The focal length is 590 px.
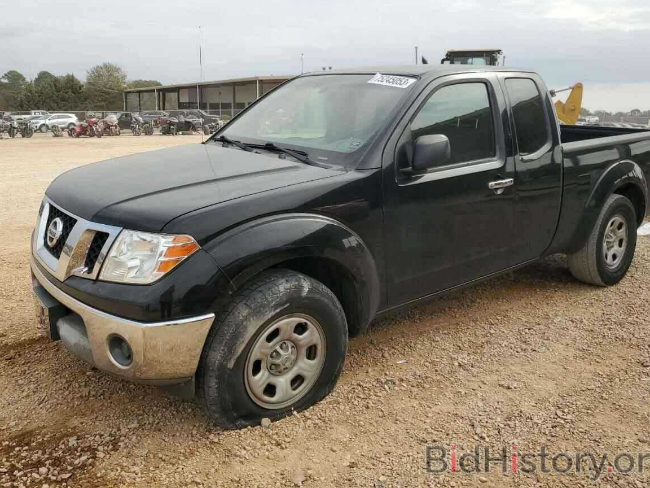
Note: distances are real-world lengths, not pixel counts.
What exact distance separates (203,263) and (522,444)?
5.70 ft

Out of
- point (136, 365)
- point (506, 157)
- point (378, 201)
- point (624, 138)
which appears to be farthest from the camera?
point (624, 138)

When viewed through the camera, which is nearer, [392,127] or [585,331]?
[392,127]

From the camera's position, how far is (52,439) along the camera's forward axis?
2883 millimetres

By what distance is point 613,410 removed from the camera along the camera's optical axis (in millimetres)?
3157

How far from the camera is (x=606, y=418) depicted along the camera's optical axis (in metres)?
3.08

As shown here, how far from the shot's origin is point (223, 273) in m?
2.64

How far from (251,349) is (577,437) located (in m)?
1.65

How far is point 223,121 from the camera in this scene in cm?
3775

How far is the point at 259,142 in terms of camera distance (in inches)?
150

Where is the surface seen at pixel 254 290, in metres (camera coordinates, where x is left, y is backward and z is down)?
(0.33, -2.79, 0.22)

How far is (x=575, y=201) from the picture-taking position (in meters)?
4.49

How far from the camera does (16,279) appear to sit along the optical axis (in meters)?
5.20

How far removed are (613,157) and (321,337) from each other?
318 centimetres

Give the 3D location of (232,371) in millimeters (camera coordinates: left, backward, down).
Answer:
(422, -2727, 584)

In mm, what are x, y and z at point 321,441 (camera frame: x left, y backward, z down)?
(17, -2874, 952)

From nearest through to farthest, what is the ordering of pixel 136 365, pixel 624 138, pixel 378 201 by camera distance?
1. pixel 136 365
2. pixel 378 201
3. pixel 624 138

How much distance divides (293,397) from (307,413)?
137 millimetres

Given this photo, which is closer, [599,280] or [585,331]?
[585,331]

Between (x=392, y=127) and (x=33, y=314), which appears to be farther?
(x=33, y=314)

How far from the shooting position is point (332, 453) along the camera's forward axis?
279cm

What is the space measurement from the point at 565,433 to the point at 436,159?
154cm

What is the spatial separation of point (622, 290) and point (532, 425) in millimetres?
2550
